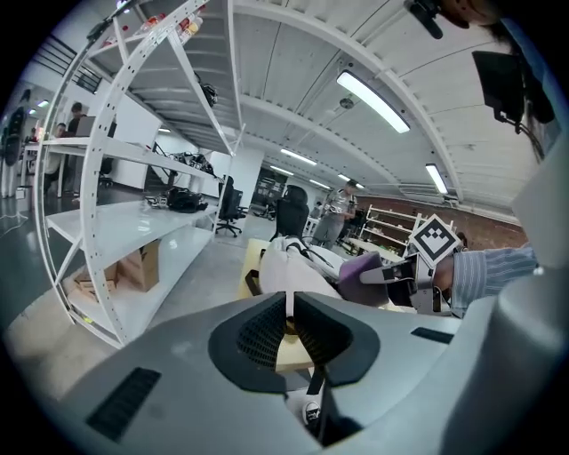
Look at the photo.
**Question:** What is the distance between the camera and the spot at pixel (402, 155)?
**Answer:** 2.31 m

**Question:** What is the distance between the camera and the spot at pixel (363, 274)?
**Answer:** 0.25 m

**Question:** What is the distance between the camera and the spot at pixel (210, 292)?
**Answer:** 1.09 m

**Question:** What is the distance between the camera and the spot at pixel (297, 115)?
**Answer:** 2.40 m

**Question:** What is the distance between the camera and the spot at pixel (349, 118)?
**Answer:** 2.03 m

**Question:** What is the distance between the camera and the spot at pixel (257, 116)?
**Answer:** 2.86 m

